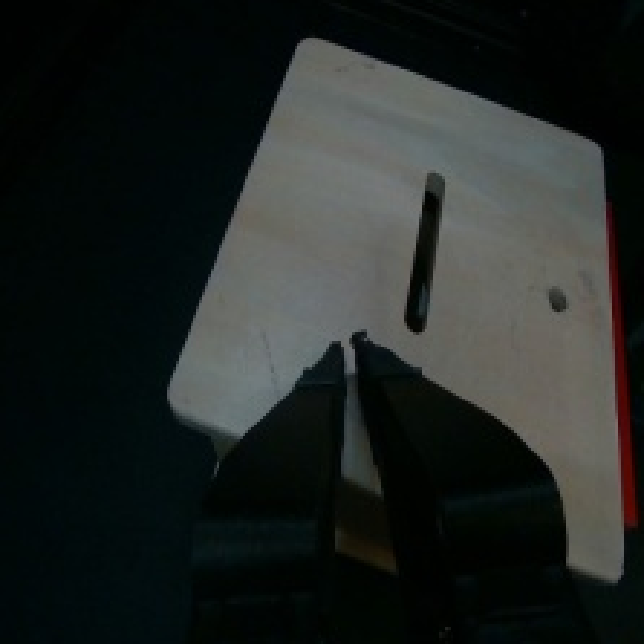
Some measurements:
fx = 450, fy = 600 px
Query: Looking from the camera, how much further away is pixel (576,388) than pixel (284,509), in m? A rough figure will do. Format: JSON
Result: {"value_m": 0.08}
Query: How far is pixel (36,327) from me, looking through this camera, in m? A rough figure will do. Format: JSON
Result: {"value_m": 0.27}
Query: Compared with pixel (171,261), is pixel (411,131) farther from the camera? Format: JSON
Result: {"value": false}
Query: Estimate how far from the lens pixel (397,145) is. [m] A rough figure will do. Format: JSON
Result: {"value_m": 0.18}
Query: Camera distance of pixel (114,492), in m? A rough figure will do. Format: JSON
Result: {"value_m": 0.24}
